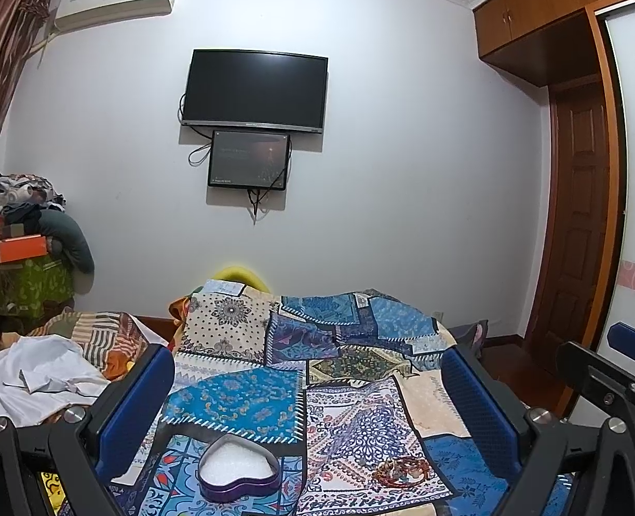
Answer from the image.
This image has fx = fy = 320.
closer to viewer the purple heart-shaped box at (237,468) vs point (55,163): the purple heart-shaped box at (237,468)
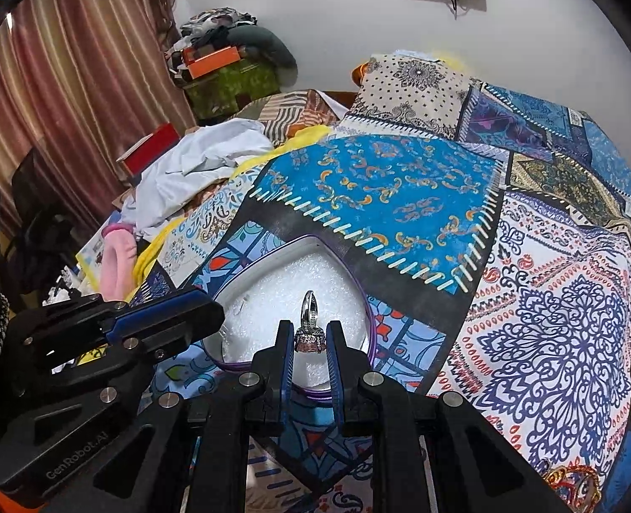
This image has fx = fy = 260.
closer to viewer point (381,359) vs the heart-shaped box at (267,278): point (381,359)
